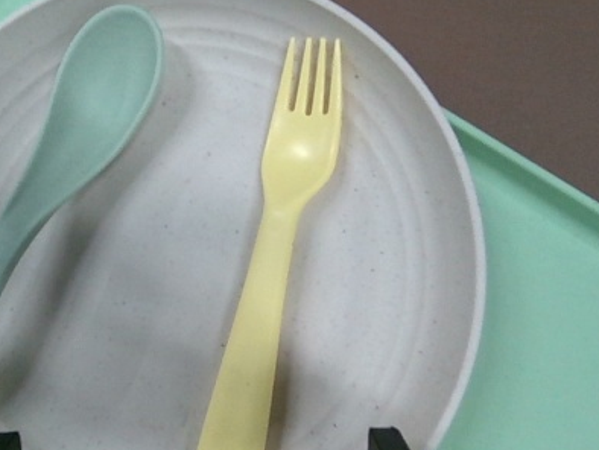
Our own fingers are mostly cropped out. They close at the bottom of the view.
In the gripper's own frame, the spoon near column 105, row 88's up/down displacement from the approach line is 4.1 inches up.
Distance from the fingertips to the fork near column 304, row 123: 4.2 inches.
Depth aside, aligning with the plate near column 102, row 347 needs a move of 1.4 inches to the left and 0.6 inches up.
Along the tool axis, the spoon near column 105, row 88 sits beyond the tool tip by 2.1 inches.
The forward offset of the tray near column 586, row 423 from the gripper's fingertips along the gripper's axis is 0.7 inches.
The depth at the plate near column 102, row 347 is 8.0 inches.
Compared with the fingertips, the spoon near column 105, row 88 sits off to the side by 1.4 inches to the left.
